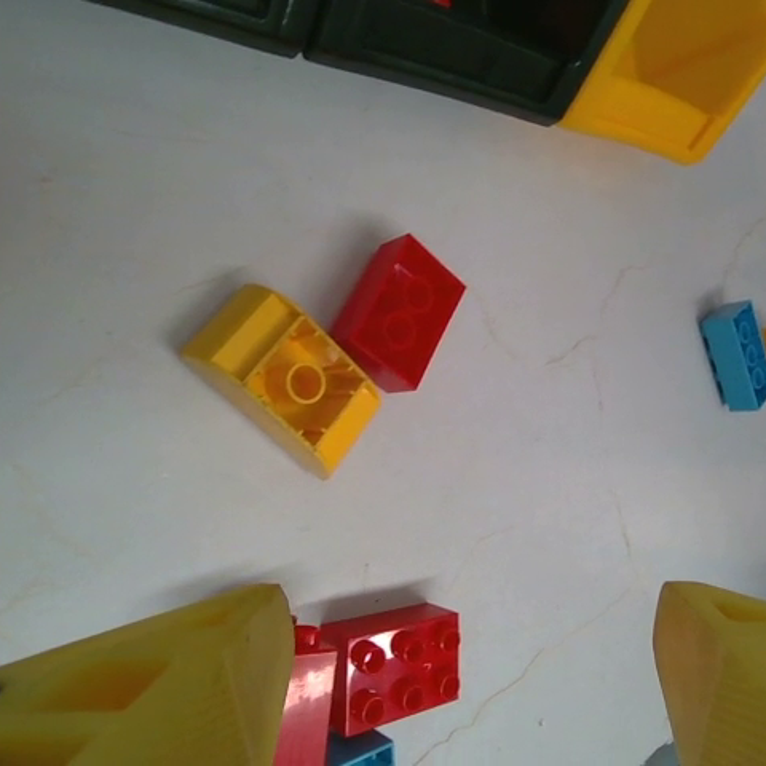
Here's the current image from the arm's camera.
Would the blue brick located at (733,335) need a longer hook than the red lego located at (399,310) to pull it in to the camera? yes
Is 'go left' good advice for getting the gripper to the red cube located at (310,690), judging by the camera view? yes
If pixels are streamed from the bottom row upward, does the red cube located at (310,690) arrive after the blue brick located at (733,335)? no
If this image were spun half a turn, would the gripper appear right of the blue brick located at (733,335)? yes
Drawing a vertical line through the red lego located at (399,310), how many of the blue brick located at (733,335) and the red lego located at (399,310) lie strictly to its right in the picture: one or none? one
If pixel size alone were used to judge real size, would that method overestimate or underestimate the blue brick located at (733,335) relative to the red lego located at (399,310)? underestimate
